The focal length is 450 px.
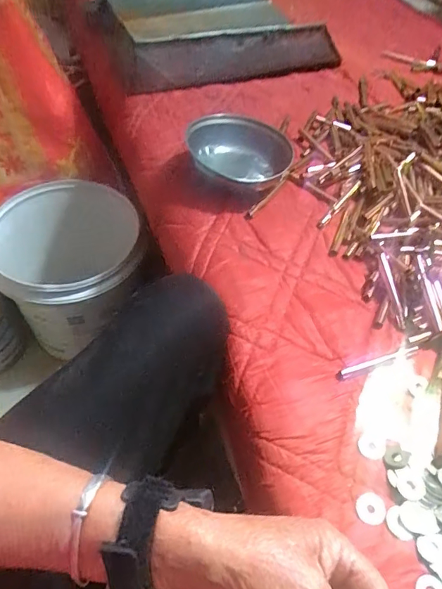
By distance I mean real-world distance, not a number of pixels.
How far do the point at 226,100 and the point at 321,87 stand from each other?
162 millimetres

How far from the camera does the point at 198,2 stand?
0.868 metres

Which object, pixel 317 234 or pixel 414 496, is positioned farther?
pixel 317 234

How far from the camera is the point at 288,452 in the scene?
394 mm

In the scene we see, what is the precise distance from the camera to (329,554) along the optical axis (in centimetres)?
26.7

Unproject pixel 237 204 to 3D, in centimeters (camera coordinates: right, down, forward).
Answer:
(2.1, -11.3, 56.5)

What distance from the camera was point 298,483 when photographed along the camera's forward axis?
1.245 ft

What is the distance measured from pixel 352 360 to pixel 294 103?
0.477 metres

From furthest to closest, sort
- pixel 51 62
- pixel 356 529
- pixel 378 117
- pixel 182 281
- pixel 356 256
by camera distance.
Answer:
pixel 51 62, pixel 378 117, pixel 356 256, pixel 182 281, pixel 356 529

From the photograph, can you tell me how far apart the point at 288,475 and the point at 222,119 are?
1.513 feet

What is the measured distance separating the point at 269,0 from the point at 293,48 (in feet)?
0.979

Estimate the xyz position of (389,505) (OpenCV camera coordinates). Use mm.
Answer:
(138, 173, 369)

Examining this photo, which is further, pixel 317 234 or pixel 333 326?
pixel 317 234

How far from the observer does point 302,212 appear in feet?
1.915

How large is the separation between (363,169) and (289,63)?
287 millimetres

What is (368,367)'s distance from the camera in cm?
45.3

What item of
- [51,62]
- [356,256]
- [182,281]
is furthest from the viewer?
[51,62]

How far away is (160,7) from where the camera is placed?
2.772ft

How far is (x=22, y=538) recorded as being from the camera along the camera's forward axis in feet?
0.881

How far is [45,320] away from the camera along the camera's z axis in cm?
78.4

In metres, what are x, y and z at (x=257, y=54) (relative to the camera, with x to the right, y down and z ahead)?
(0.058, -0.387, 0.723)

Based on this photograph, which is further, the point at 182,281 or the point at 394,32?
the point at 394,32

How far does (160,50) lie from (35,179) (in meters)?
0.341
